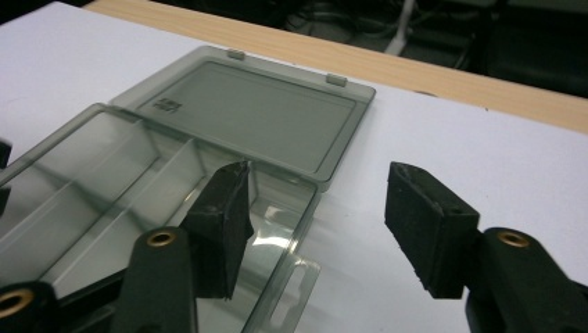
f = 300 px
| farther from lens, the spot at x=176, y=90 or the spot at x=416, y=38 | the spot at x=416, y=38 |
| the spot at x=352, y=72 z-depth | 365 mm |
| point-to-point distance the spot at x=416, y=38–the spot at x=357, y=233 | 1623 mm |
| closest to lens, the spot at x=540, y=160 or the spot at x=455, y=286 | the spot at x=455, y=286 |
